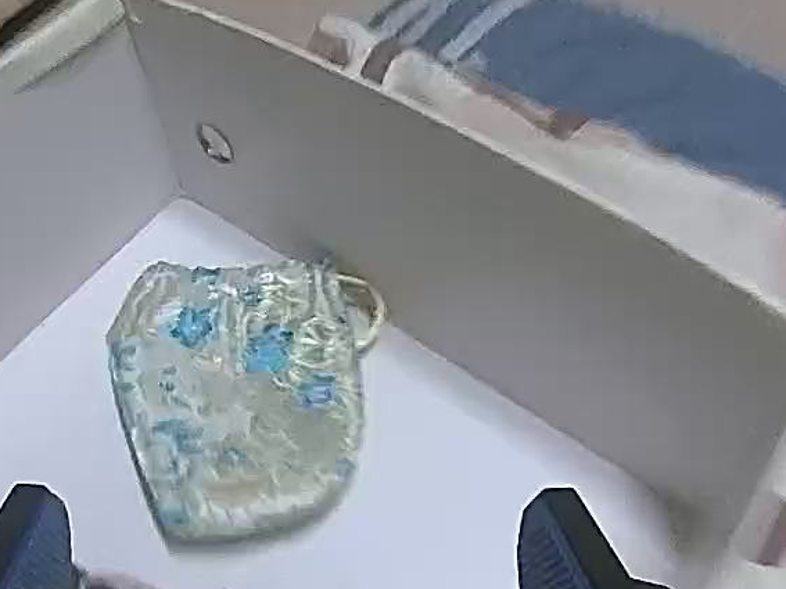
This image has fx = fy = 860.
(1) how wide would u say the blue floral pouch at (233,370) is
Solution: 3.6in
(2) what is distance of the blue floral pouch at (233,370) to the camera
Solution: 12.4in
